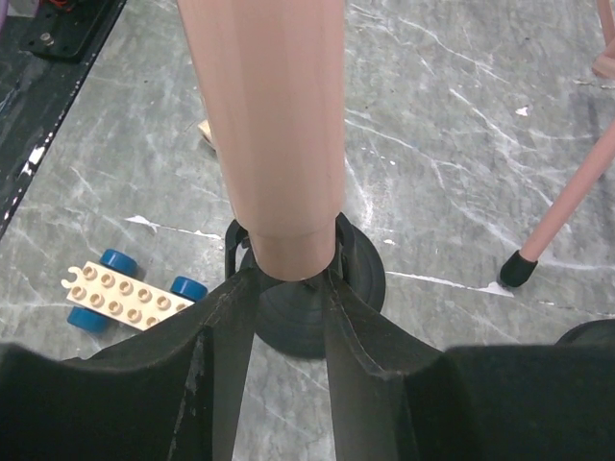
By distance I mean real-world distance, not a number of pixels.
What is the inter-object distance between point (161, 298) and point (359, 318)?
24.0cm

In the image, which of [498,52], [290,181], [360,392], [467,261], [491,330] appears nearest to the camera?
[360,392]

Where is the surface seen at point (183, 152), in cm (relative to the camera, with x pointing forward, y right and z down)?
(38.6, -11.6, -7.3)

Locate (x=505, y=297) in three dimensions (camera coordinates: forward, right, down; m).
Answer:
(0.327, 0.155, 0.052)

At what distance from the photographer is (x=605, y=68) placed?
30.8cm

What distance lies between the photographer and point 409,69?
41.4 cm

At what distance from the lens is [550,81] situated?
404 millimetres

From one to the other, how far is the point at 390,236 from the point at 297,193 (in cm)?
25.9

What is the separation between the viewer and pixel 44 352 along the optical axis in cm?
32.0

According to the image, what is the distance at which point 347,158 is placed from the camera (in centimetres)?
37.8

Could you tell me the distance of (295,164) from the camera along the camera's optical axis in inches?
3.73

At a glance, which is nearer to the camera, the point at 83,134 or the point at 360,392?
the point at 360,392

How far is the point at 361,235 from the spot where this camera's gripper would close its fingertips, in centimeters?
19.6

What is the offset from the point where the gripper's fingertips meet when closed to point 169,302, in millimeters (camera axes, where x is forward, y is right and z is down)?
(153, -92, 34)

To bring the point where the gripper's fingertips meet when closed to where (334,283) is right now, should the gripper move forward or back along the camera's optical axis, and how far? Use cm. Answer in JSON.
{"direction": "back", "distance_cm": 2.2}

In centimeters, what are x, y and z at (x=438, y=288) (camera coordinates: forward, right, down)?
(33.1, 10.3, 4.6)

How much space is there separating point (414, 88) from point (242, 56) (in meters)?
0.363

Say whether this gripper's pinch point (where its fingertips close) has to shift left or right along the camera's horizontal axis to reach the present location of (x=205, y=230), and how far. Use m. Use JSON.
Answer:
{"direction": "left", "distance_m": 0.079}

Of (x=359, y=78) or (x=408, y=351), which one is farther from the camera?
(x=359, y=78)

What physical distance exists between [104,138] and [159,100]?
66 mm

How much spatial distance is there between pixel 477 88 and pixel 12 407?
17.38 inches

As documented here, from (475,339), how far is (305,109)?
0.283 meters

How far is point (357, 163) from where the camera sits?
1.233ft

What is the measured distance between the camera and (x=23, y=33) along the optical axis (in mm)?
445

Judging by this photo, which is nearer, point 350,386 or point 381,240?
point 350,386

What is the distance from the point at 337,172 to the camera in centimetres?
10.5

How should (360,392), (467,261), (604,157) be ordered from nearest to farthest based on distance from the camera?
(360,392) → (604,157) → (467,261)
